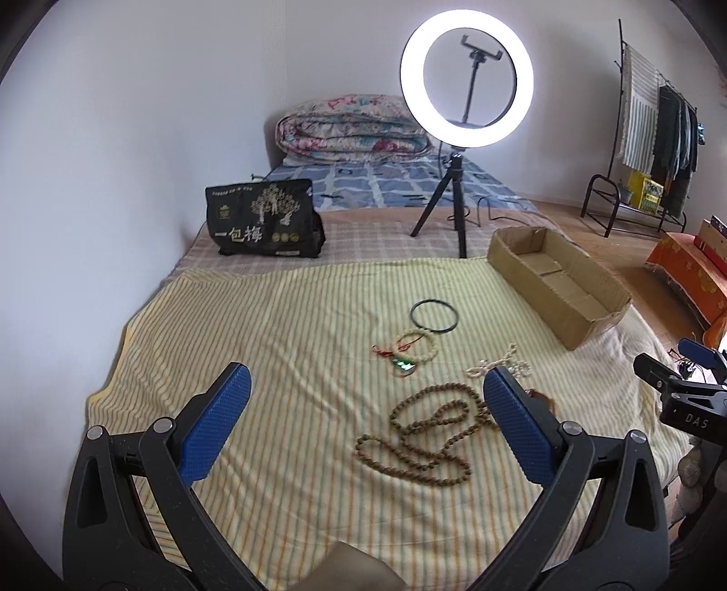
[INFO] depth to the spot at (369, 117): 1.054 m
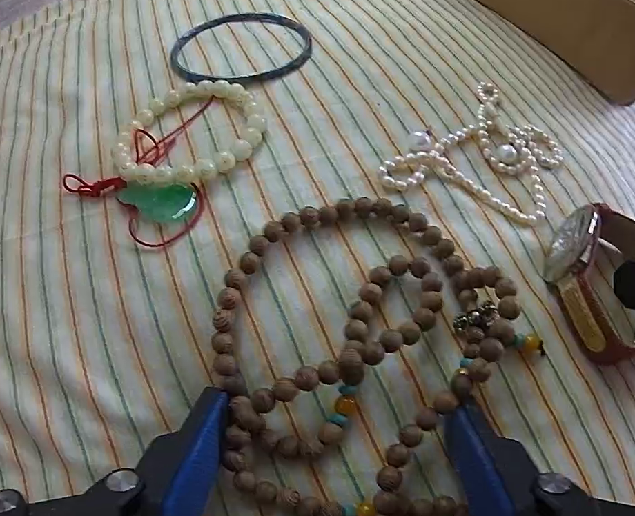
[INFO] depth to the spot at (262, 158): 0.154 m
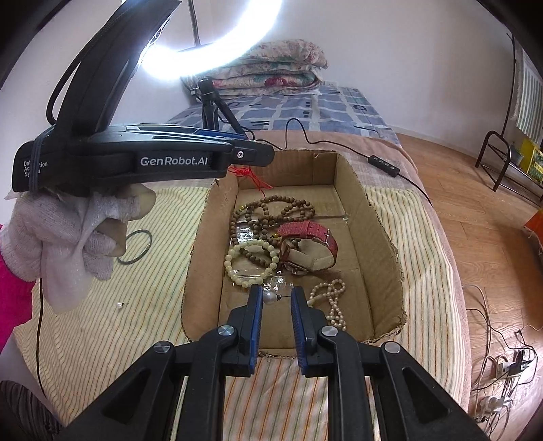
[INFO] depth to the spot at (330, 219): 0.271 m
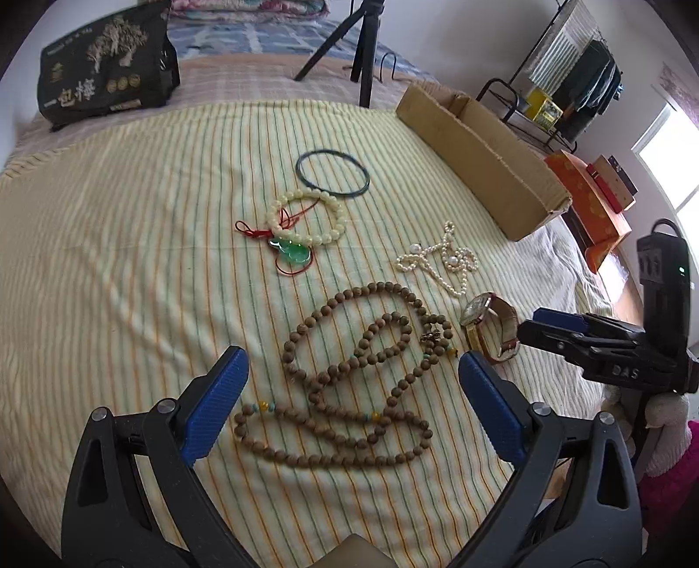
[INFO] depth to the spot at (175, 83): 0.236 m
